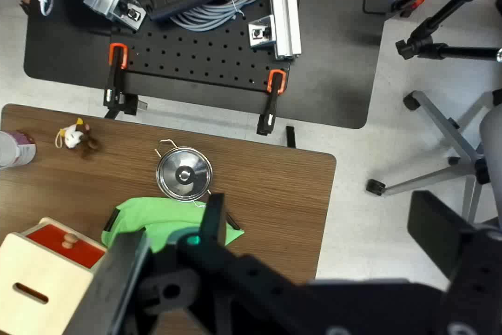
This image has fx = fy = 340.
Query: Wider than 48 mm? I mean the lid seen at column 183, row 171.
A. Yes B. No
Result: A
